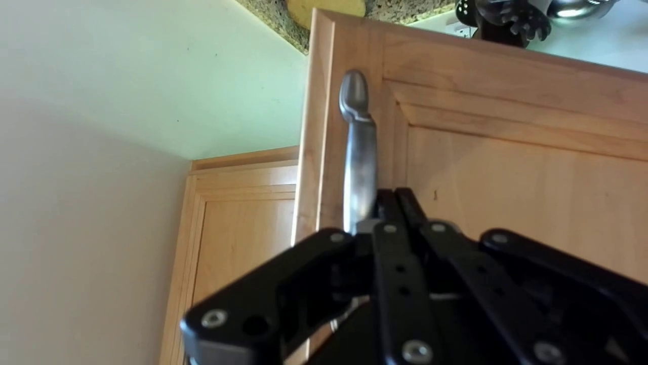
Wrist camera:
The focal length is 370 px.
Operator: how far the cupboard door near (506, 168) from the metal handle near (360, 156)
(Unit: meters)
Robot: Roughly 0.092 m
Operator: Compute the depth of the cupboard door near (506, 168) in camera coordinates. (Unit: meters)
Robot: Roughly 0.201 m
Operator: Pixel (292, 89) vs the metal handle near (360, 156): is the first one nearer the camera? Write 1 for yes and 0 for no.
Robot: 0
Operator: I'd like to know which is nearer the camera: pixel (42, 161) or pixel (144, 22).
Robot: Pixel (42, 161)
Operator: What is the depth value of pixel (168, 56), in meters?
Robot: Roughly 0.711 m
